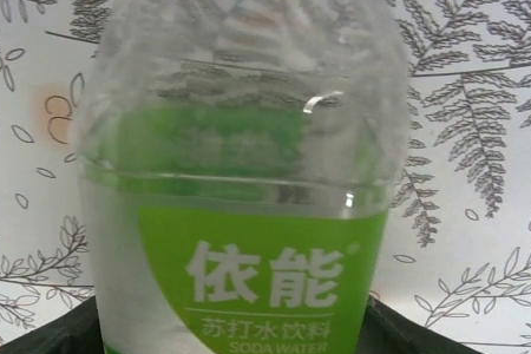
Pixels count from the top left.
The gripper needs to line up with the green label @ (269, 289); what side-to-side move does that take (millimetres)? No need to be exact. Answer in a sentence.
The arm's lateral step to align the jaws with the green label @ (269, 289) is 6 millimetres to the right.

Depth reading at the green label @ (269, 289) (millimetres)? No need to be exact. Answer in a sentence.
The green label @ (269, 289) lies at roughly 82 millimetres from the camera.

